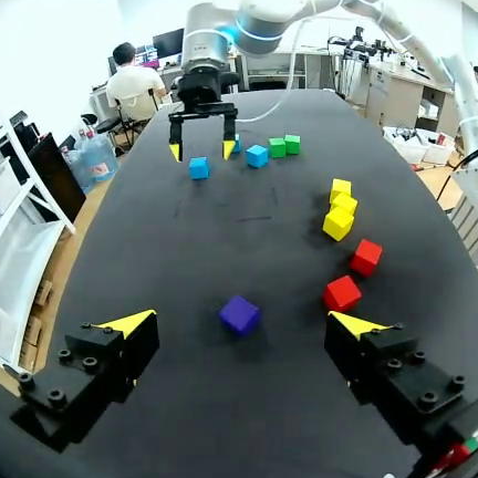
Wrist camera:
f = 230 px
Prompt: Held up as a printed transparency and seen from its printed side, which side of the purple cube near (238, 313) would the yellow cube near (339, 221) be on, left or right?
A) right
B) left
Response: A

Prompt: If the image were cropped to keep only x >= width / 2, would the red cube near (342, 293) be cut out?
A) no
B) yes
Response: A

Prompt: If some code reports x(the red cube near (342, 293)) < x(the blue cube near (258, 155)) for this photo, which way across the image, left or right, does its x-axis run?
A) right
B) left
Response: B

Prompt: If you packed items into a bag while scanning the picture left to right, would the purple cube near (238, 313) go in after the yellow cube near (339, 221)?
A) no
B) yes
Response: A

